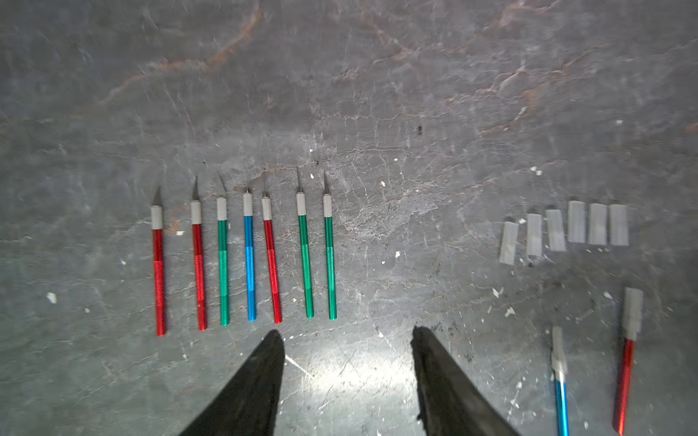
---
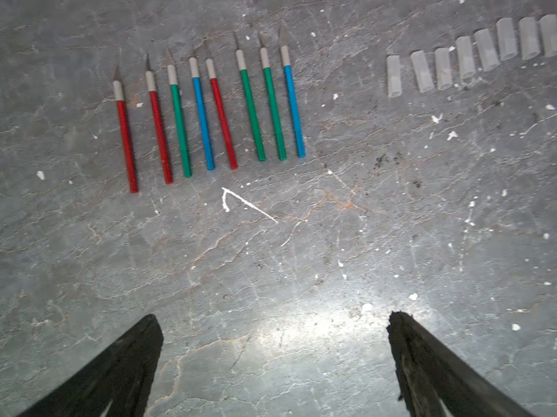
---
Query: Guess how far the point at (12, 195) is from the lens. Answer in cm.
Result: 25.1
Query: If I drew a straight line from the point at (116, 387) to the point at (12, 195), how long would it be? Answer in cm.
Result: 30.6
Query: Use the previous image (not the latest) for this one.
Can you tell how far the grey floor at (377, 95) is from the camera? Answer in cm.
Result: 25.0
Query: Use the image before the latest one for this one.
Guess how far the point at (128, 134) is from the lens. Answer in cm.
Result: 23.5
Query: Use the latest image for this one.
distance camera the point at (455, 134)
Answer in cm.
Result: 25.5
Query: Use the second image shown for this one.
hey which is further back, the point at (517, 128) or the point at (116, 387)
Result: point at (517, 128)
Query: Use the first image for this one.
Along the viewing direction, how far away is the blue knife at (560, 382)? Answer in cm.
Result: 25.3
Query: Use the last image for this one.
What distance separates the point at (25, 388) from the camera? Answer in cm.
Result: 25.4
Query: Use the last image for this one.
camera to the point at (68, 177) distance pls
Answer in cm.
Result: 25.1
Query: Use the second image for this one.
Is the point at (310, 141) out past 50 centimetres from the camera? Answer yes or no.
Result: No.
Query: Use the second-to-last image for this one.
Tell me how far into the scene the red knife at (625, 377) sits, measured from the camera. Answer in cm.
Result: 25.8
